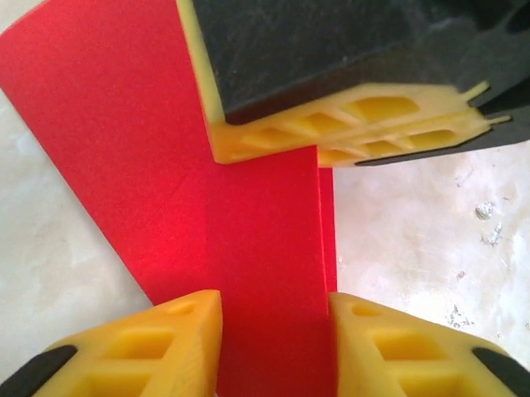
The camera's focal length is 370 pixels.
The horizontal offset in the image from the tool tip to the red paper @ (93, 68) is 6.0 cm to the left.
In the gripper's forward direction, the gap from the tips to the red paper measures 5.5 cm.
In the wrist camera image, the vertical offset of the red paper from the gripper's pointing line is 5.0 cm up.
